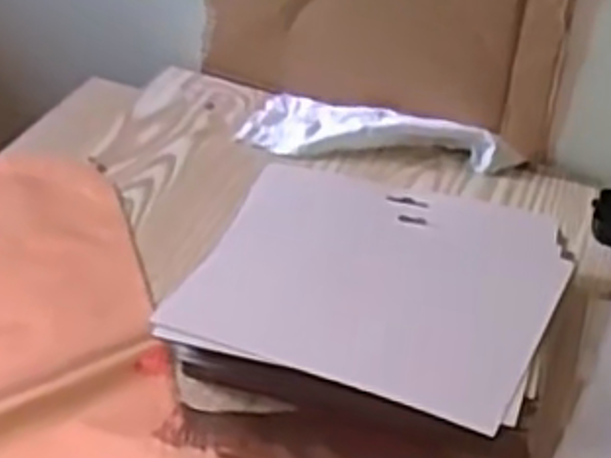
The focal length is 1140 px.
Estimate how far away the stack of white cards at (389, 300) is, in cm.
64.8
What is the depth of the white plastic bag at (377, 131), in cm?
82.7
